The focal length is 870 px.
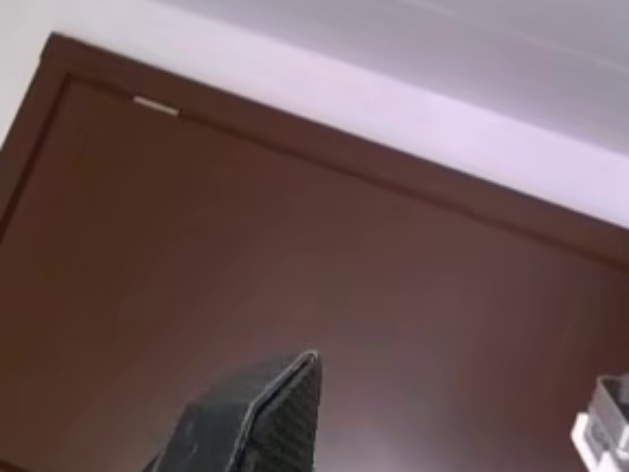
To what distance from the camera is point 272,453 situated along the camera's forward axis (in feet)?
0.264

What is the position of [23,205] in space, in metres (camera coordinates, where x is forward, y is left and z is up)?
(1.406, 0.440, 0.044)

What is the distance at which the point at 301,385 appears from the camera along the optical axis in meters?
0.091

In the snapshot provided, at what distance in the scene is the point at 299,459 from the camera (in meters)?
0.090

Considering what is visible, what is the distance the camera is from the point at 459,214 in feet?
4.311

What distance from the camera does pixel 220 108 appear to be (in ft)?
4.657

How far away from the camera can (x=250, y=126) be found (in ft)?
4.607

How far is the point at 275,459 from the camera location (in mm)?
81

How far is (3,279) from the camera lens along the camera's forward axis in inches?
54.18

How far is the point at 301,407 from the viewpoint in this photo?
92mm

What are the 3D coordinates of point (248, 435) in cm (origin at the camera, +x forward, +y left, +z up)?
(7.8, 0.6, -1.8)
